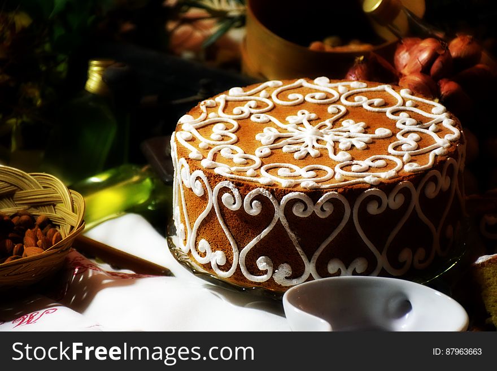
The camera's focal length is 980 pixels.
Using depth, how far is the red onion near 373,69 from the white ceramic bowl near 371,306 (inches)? About 12.1 in.
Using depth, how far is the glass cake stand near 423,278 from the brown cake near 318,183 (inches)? About 5.1 in.
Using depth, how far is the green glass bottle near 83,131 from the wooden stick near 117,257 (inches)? About 8.5 in.
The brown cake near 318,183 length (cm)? I'd put the brown cake near 318,183 at 23.7 cm.
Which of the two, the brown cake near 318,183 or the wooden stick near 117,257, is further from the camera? It would be the wooden stick.
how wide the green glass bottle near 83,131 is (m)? Approximately 0.068 m.
